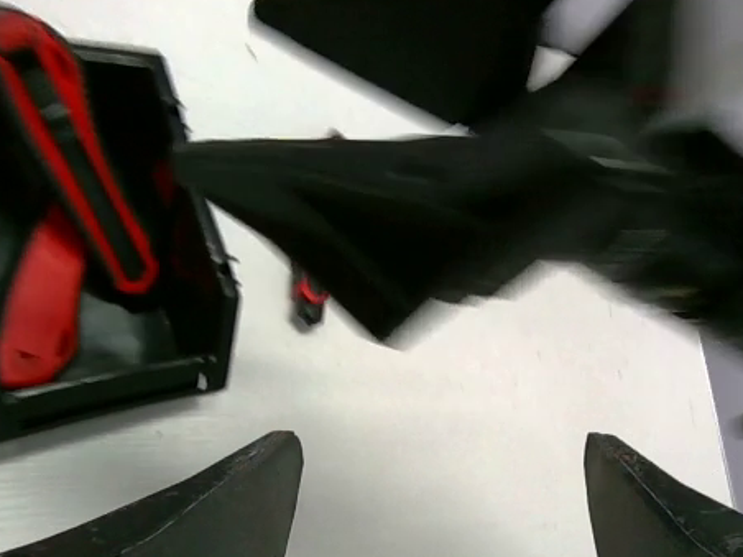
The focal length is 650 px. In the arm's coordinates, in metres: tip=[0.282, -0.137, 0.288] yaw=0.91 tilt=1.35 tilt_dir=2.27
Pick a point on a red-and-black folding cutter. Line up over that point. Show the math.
Red-and-black folding cutter: pixel (89, 222)
Going straight down, the gripper lands at: (102, 552)
Gap right in the image: about -0.050 m
Gap up in the image: about 0.157 m
Image right, in the arm's axes = (cos(yaw), sin(yaw)) = (cos(0.91), sin(0.91)) = (0.614, 0.790)
Image up, in the arm's axes = (-sin(yaw), cos(yaw)) = (-0.790, 0.614)
Move = gap right * image right + gap up * image up = -0.050 * (0.614, 0.790) + 0.157 * (-0.790, 0.614) = (-0.155, 0.057) m
Goal = tip + move = (0.282, -0.137) + (-0.155, 0.057) = (0.127, -0.080) m
Length of the move = sqrt((-0.155)^2 + 0.057^2) = 0.165 m
Lined up before the move (within 0.02 m)? 0.165 >= 0.02, so no
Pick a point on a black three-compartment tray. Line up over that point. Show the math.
Black three-compartment tray: pixel (163, 349)
Going straight down, the gripper lands at: (102, 552)
Gap right in the image: about 0.008 m
Gap up in the image: about 0.117 m
Image right, in the arm's axes = (cos(yaw), sin(yaw)) = (cos(0.91), sin(0.91)) = (0.614, 0.790)
Image up, in the arm's axes = (-sin(yaw), cos(yaw)) = (-0.790, 0.614)
Move = gap right * image right + gap up * image up = 0.008 * (0.614, 0.790) + 0.117 * (-0.790, 0.614) = (-0.088, 0.078) m
Goal = tip + move = (0.282, -0.137) + (-0.088, 0.078) = (0.194, -0.059) m
Length of the move = sqrt((-0.088)^2 + 0.078^2) = 0.118 m
Lined up before the move (within 0.02 m)? 0.118 >= 0.02, so no
